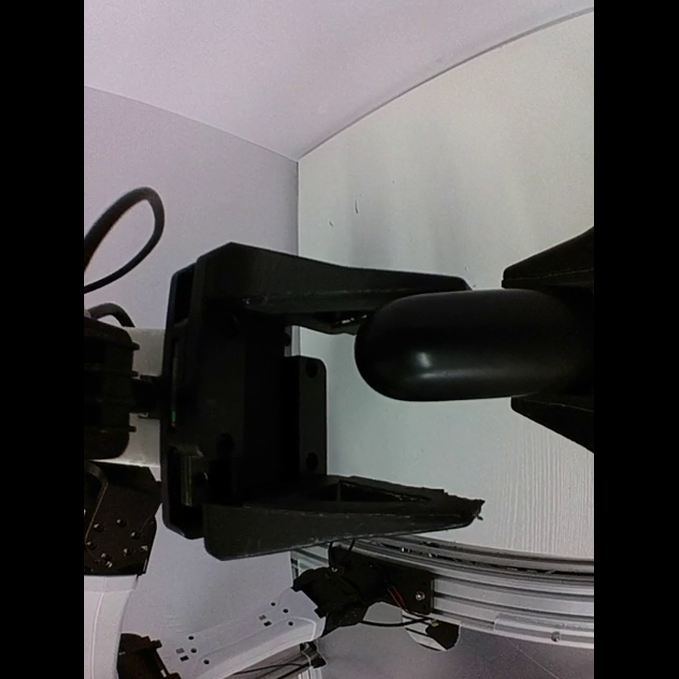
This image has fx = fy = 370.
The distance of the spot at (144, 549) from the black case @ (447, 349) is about 20.8 cm.
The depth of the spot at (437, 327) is 7.0 cm.
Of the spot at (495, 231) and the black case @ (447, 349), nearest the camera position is the black case @ (447, 349).
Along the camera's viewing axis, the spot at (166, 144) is 53.8 cm out.
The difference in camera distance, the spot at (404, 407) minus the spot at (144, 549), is 32.6 cm.
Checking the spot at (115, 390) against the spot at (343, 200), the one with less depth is the spot at (115, 390).
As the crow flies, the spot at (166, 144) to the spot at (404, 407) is 58.8 cm.
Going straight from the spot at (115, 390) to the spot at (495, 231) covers 44.7 cm.
